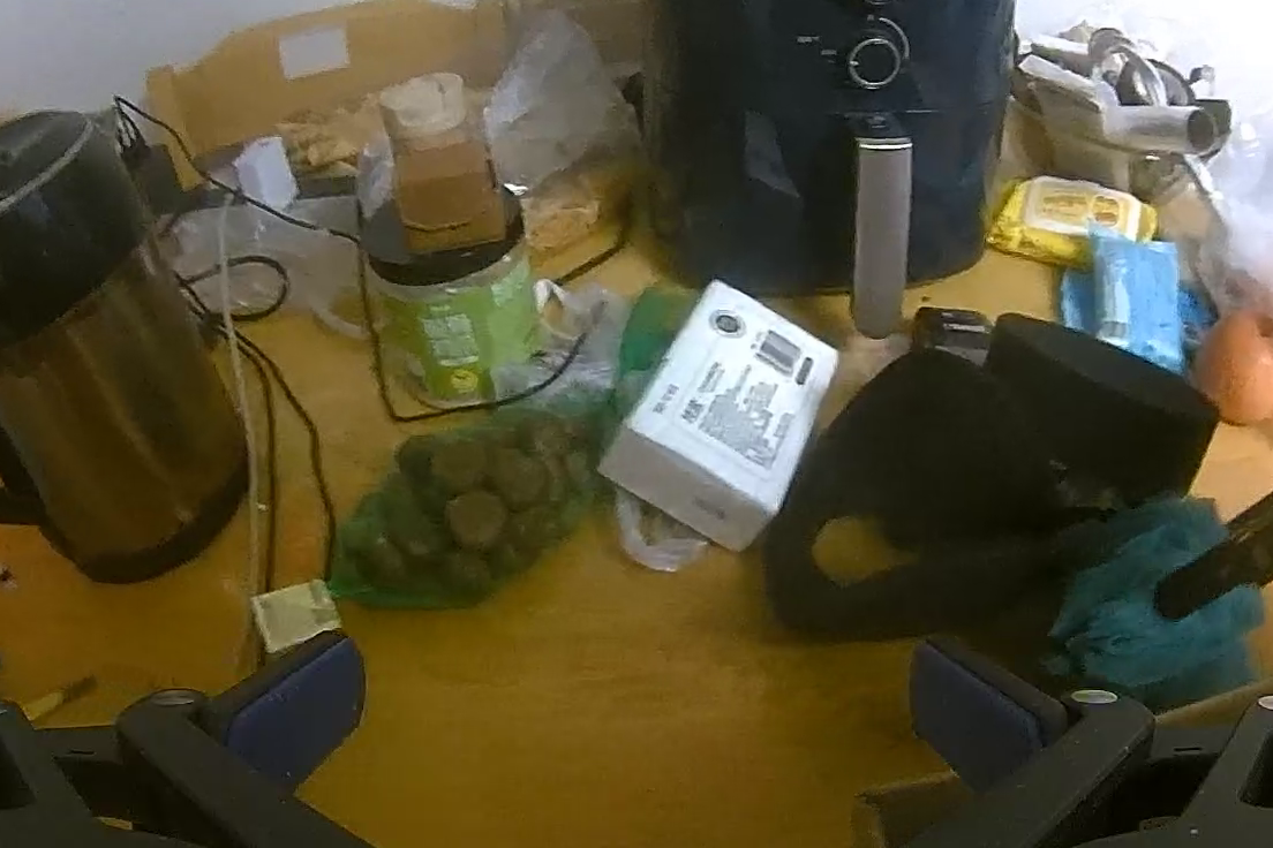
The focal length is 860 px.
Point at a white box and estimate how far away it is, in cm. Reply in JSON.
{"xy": [715, 416], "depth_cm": 41.7}
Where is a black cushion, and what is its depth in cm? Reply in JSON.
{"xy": [992, 462], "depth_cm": 34.0}
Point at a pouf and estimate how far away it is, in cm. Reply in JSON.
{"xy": [1142, 623], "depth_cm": 29.2}
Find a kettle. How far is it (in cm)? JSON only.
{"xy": [45, 347], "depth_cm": 34.0}
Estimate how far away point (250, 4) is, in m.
0.720
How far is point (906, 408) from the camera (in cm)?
38.2
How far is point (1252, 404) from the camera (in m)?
0.446
